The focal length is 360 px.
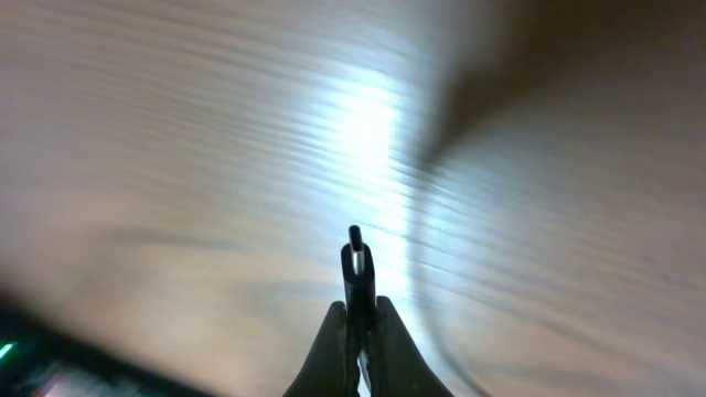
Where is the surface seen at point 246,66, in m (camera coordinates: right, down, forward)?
(-0.032, -0.041, 0.111)

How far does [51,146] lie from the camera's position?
0.169 m

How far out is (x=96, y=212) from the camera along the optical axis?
191mm

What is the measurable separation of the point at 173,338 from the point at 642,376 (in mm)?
269

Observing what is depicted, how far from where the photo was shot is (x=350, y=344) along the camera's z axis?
72 millimetres

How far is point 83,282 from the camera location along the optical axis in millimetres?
254

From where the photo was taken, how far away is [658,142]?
3.43 inches

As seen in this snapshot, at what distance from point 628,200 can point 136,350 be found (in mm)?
349

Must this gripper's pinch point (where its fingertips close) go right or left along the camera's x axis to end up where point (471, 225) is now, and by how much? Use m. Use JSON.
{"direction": "right", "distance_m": 0.041}

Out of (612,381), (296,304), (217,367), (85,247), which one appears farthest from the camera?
(217,367)

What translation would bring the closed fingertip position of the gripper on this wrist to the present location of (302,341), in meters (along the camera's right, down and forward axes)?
(-0.026, 0.046, 0.104)

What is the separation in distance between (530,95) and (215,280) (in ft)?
0.558

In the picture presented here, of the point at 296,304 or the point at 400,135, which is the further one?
the point at 296,304

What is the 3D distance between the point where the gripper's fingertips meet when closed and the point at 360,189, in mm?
48

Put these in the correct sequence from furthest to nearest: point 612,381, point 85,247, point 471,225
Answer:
1. point 85,247
2. point 612,381
3. point 471,225

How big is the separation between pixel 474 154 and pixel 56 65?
158 mm

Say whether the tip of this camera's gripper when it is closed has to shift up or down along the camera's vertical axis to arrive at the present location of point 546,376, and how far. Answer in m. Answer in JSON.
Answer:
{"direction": "down", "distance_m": 0.041}

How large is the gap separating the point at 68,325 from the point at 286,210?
31.1cm

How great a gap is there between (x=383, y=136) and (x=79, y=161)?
0.151m

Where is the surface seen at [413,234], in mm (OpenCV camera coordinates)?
(23, 14, 129)

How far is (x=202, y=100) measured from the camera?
0.408 feet

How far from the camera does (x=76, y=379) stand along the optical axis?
12.36 inches

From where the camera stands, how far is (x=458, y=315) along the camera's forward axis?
14.6cm

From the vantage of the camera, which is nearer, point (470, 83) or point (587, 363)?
point (470, 83)

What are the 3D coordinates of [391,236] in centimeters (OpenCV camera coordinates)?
(1.5, 1.5, 13.3)

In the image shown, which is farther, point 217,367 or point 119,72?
point 217,367

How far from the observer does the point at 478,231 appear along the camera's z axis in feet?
0.390
